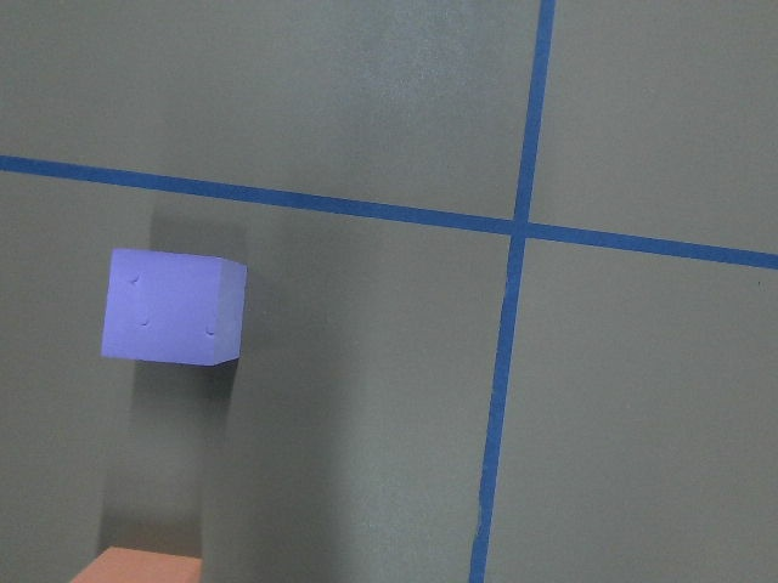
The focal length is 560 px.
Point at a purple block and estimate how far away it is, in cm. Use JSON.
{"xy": [174, 309], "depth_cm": 30.6}
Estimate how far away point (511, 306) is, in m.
0.375
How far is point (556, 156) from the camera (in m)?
0.377
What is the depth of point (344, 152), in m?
0.373
